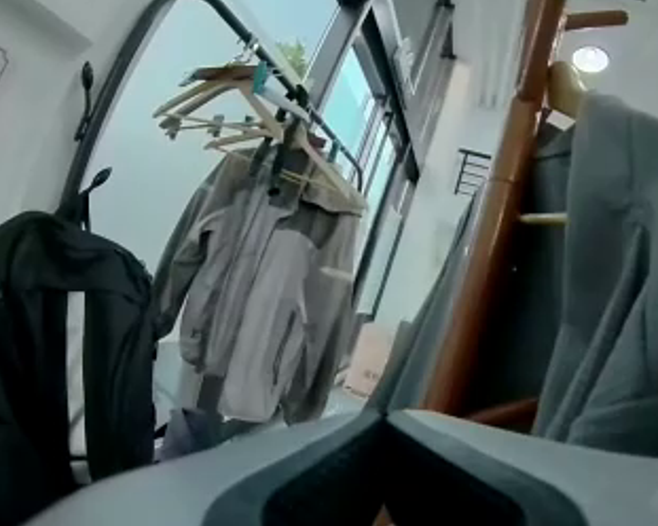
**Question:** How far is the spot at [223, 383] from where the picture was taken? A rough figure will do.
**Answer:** 94 centimeters.

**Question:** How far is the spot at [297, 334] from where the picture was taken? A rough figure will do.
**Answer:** 91 centimeters.

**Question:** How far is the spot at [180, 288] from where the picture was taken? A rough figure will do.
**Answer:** 96 centimeters.

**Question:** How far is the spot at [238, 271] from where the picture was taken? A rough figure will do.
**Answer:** 93 centimeters.

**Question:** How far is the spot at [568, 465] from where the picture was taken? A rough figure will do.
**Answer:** 6 centimeters.

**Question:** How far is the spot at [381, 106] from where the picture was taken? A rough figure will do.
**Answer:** 217 centimeters.

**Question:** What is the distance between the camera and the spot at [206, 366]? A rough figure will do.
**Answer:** 93 centimeters.

